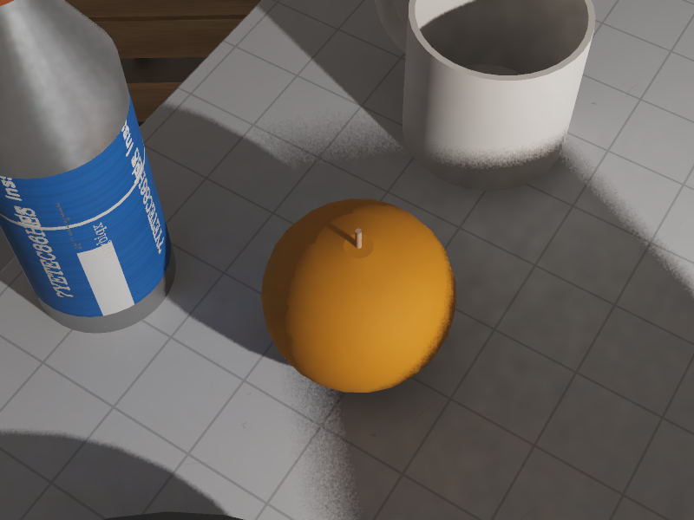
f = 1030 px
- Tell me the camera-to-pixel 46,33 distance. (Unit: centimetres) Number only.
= 33.9
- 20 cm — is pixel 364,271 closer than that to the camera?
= no
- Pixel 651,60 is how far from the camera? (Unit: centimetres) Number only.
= 54.9
